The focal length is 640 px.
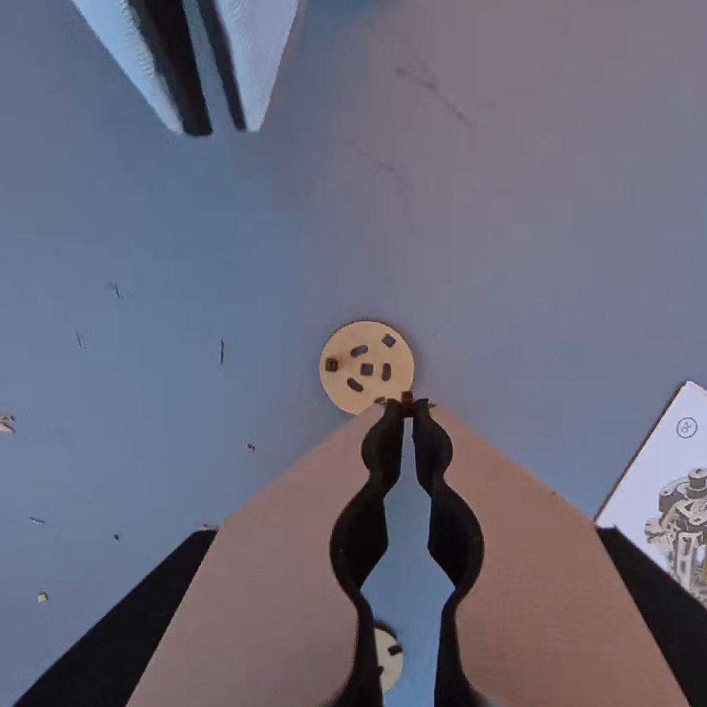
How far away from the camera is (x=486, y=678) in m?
0.066

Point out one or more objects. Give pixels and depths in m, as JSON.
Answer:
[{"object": "round wooden disc", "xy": [367, 366], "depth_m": 0.177}]

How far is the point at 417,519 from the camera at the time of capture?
0.182 meters

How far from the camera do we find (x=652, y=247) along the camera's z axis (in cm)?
18.0

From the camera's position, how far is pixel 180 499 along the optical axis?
180 millimetres

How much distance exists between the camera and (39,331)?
0.582 ft

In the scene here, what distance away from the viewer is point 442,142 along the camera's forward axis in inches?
7.00

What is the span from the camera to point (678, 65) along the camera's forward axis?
7.01 inches

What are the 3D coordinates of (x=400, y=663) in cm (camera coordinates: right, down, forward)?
(1.5, 9.6, 18.1)

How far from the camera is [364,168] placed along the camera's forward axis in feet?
0.583
